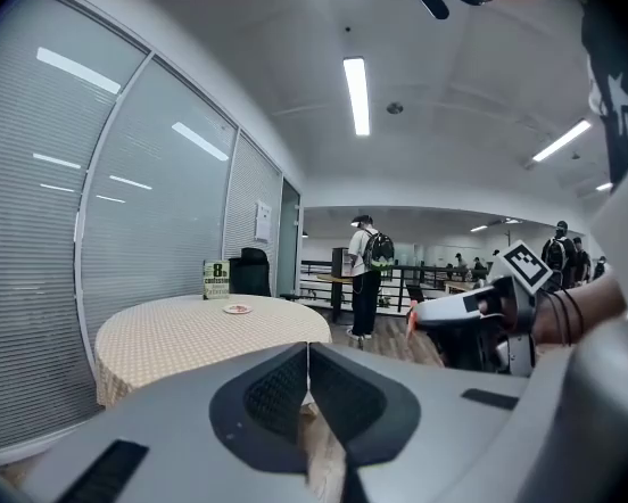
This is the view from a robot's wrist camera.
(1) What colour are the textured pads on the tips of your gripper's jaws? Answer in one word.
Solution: Black
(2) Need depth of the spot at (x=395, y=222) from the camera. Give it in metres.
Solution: approx. 4.28 m
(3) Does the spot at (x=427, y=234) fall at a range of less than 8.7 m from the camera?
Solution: yes
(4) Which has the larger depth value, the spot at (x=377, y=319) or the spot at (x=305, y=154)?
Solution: the spot at (x=305, y=154)
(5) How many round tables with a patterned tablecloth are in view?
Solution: Just one
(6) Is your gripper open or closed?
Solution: Your gripper is closed, or very nearly so, with its tips together.
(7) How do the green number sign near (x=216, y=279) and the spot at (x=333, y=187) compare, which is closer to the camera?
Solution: the green number sign near (x=216, y=279)
